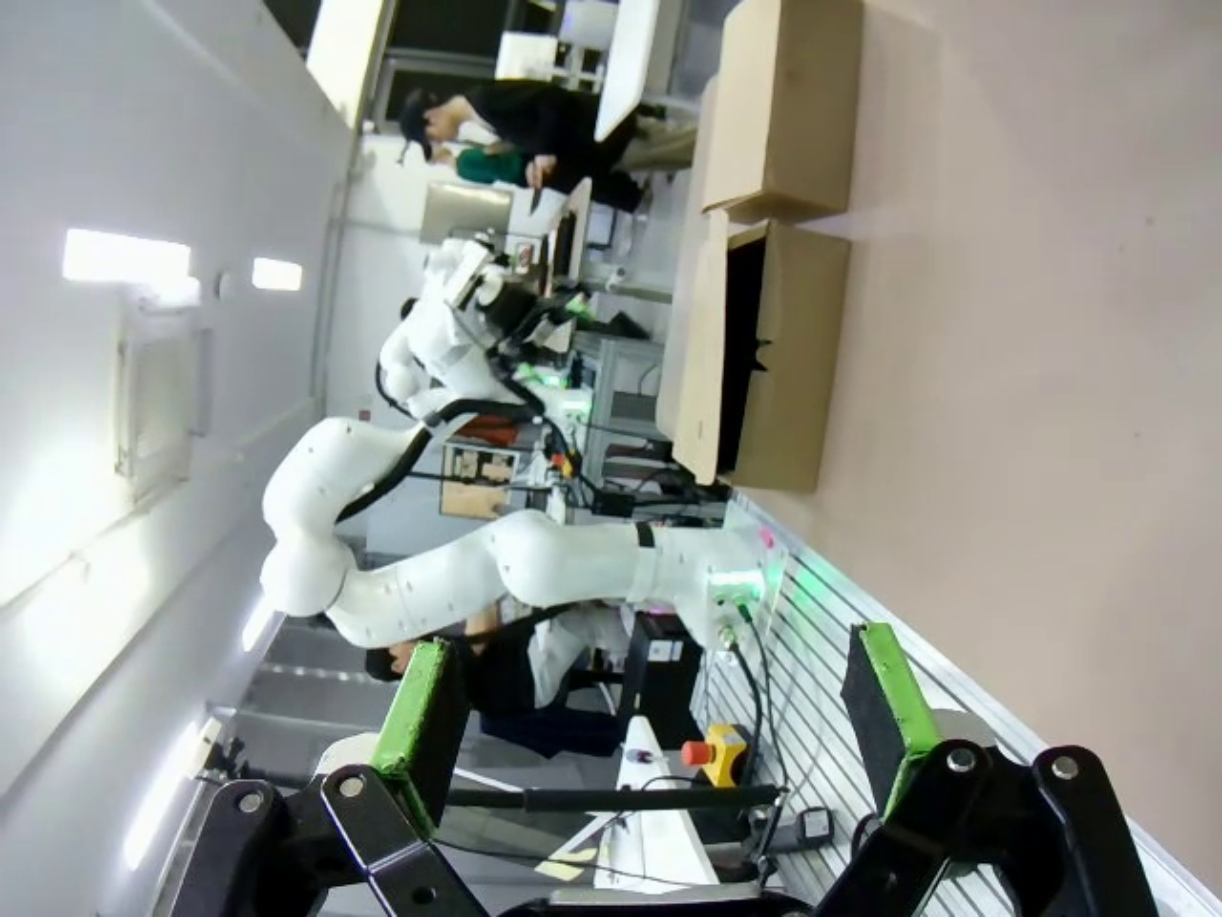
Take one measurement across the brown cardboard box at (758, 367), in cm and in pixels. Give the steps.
Physical size ≈ 24.5 cm
Edges: (743, 484), (778, 224)
Size in the image = √((778 - 743)² + (484 - 224)²) = 262 px
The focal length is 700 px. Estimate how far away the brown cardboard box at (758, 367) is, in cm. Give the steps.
Depth = focal length · physical size / size in the image = 700 · 24.5 / 262 = 65.5 cm
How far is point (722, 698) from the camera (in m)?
1.107
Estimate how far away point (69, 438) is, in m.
1.961
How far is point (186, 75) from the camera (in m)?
2.280
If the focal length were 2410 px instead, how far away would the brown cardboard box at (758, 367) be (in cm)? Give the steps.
Depth = focal length · physical size / size in the image = 2410 · 24.5 / 262 = 225.4 cm
